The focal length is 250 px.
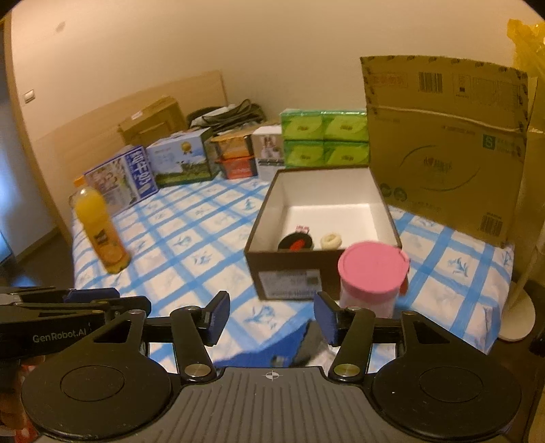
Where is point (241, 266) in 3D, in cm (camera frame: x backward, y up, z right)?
(-55.1, -6.6, -6.6)

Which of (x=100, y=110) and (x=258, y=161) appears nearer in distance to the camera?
(x=258, y=161)

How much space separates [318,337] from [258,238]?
0.205 meters

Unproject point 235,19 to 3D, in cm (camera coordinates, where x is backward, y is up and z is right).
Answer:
(-128.8, 150.6, -24.9)

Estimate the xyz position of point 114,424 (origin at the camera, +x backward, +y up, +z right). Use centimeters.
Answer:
(-3.3, -3.7, -3.1)

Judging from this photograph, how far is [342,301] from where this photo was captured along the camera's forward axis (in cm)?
33.7

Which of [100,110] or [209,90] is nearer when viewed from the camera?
[100,110]

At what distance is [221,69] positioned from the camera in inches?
66.95

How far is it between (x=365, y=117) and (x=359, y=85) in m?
0.616

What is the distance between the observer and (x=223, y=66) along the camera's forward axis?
5.446ft

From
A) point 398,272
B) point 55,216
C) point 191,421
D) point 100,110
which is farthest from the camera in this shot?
point 55,216

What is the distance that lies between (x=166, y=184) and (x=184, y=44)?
4.353ft

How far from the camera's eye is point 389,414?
0.039 metres

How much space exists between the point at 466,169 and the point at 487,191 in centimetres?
6.9

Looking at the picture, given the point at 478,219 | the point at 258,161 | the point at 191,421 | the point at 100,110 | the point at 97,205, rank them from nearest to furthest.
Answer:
the point at 191,421 < the point at 478,219 < the point at 97,205 < the point at 258,161 < the point at 100,110

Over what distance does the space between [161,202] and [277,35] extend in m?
1.166

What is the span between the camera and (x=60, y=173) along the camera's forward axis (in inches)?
49.46

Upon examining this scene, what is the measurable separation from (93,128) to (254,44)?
120.1cm

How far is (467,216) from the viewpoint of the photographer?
463 mm

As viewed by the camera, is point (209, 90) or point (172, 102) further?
point (209, 90)

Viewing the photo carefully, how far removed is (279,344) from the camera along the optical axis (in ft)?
1.180

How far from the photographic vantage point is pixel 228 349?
15.14 inches

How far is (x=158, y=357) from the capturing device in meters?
0.381
